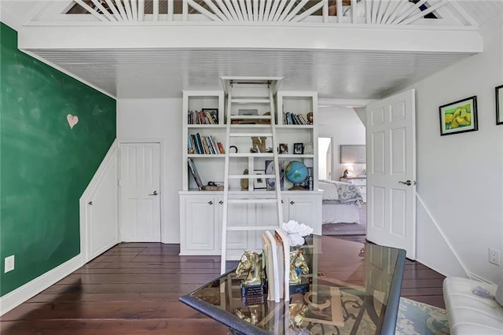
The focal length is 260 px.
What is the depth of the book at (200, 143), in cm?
360.5
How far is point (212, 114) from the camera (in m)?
3.670
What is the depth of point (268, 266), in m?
1.223
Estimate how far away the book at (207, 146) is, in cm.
362.1
